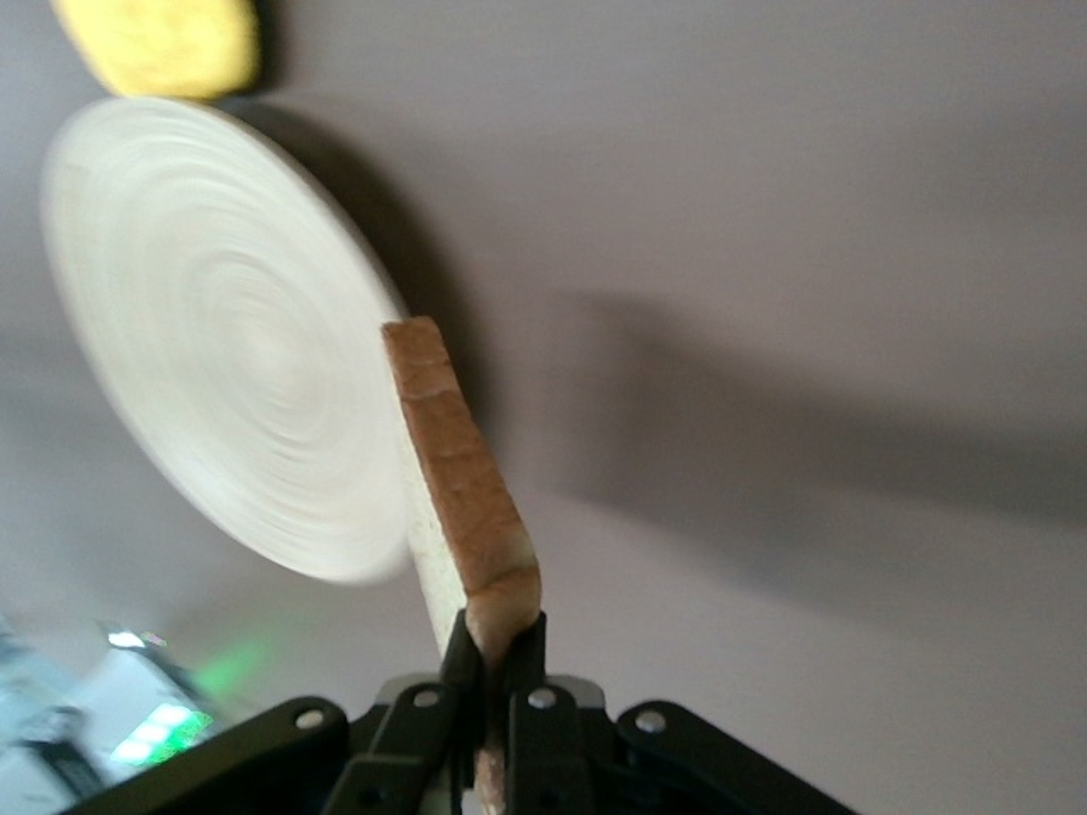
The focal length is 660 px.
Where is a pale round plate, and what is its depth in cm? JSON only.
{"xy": [228, 301], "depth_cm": 38.3}
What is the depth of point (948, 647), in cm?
27.4
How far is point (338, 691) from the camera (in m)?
0.59
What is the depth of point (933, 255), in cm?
21.3
